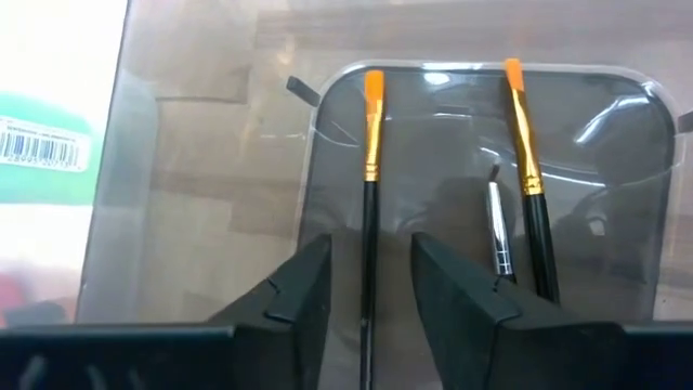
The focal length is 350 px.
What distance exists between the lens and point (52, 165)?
14.8 centimetres

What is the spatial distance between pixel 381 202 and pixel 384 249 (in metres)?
0.018

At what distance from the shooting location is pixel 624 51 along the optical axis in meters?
0.114

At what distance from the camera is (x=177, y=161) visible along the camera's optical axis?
0.549 ft

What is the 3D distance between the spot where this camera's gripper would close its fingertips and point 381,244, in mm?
27

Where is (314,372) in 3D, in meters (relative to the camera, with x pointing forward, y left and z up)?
(0.079, 0.007, -0.040)

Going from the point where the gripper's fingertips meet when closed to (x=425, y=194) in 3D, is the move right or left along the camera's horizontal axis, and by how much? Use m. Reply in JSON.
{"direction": "right", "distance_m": 0.019}

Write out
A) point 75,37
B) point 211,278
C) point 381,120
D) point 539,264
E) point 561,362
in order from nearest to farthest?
point 561,362 < point 539,264 < point 381,120 < point 211,278 < point 75,37

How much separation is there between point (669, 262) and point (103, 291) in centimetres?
23.4

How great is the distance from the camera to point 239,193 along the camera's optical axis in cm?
15.6

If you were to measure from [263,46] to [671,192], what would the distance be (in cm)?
16.0

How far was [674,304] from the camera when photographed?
0.352ft

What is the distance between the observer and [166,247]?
0.546 ft

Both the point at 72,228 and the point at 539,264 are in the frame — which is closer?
the point at 539,264

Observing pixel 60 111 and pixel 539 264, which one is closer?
pixel 539 264

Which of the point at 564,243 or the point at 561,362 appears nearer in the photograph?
the point at 561,362

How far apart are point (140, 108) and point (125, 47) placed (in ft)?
0.119

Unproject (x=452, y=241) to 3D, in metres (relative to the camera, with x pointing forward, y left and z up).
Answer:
(0.128, -0.039, -0.017)

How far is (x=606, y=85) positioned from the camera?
11.5 centimetres

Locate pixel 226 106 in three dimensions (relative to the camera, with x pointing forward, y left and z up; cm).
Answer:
(16.0, 5.3, 4.0)

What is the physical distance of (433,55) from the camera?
0.133 metres

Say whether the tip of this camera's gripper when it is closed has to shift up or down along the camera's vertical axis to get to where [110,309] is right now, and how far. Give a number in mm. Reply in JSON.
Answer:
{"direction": "down", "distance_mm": 39}

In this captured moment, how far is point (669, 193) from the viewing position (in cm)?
10.9

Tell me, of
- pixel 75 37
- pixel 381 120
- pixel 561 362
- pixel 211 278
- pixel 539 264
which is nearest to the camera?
pixel 561 362

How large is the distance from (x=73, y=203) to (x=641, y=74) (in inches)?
9.19

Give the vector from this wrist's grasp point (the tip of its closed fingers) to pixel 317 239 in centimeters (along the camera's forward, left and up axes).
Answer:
(-0.9, 1.8, 0.6)
